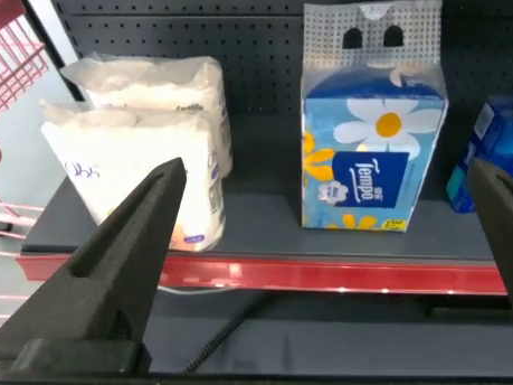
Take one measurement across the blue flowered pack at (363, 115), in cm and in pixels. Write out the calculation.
True size ≈ 13.2 cm
Edge pixels: (302, 115), (444, 115)
Size in the image = 444 − 302 = 142 px
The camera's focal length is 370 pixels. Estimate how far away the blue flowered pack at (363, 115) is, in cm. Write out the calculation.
Distance = focal length × true size ÷ size in the image = 370 × 13.2 ÷ 142 = 34.4 cm
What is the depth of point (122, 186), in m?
0.385
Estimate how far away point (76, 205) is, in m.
0.513
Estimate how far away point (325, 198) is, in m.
0.430
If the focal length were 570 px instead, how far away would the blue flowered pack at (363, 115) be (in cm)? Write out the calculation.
Distance = focal length × true size ÷ size in the image = 570 × 13.2 ÷ 142 = 53.0 cm
